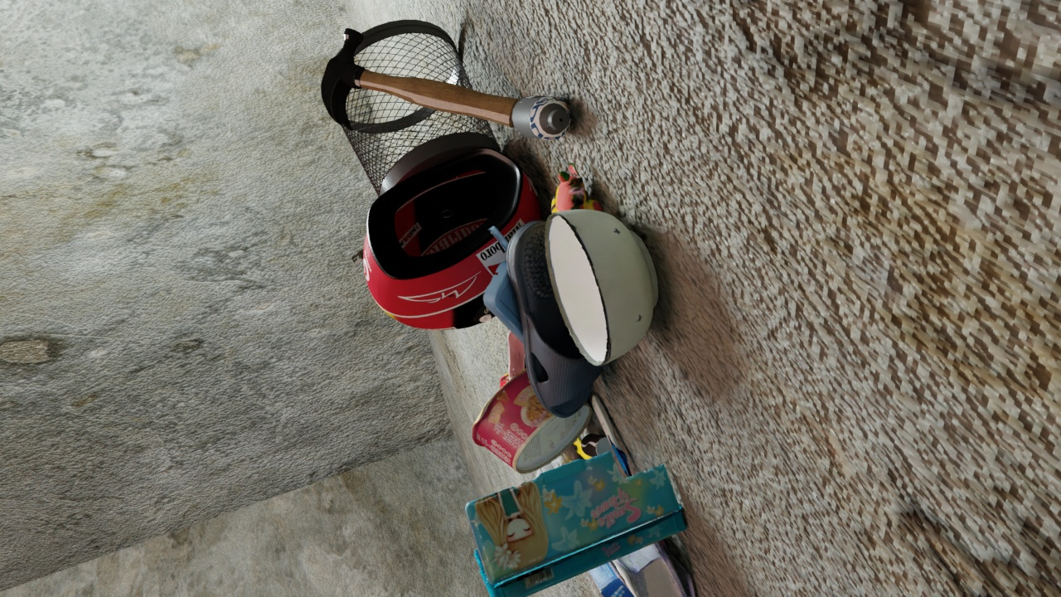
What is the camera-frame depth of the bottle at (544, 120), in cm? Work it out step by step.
Edge pixels: (510, 117), (571, 117)
Real span parallel to the image plane ≈ 6.5 cm
Span in the image = 571 − 510 = 61 px
Focal length ≈ 760 px
Distance from the camera = focal length × real span / span in the image = 760 × 6.5 / 61 = 81.0 cm
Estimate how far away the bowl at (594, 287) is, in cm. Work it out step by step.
Edge pixels: (572, 209), (618, 358)
Real span parallel to the image plane ≈ 15.1 cm
Span in the image = √((618 − 572)² + (358 − 209)²) = 156 px
Distance from the camera = focal length × real span / span in the image = 760 × 15.1 / 156 = 73.6 cm
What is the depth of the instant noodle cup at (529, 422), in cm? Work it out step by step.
Edge pixels: (493, 396), (570, 446)
Real span parallel to the image plane ≈ 13.0 cm
Span in the image = √((570 − 493)² + (446 − 396)²) = 92 px
Distance from the camera = focal length × real span / span in the image = 760 × 13.0 / 92 = 107.4 cm
